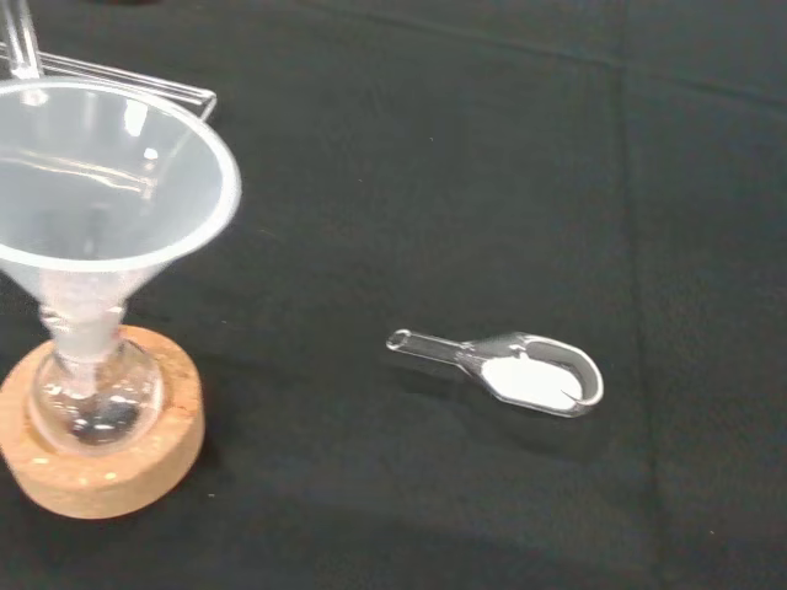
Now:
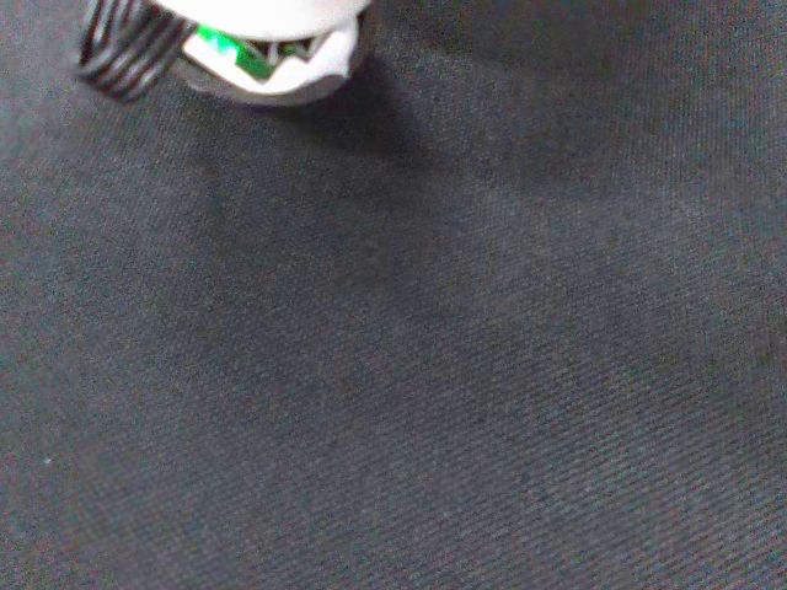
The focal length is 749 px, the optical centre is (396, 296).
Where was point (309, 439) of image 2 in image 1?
out of view
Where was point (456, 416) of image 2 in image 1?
out of view
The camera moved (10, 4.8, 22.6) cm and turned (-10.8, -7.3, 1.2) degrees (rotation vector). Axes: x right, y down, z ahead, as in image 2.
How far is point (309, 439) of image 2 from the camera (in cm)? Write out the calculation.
Match in image 1: out of view, so can't triangulate
Estimated depth ≈ 9.2 cm
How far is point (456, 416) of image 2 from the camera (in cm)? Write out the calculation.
Match in image 1: out of view, so can't triangulate
Estimated depth ≈ 9.5 cm
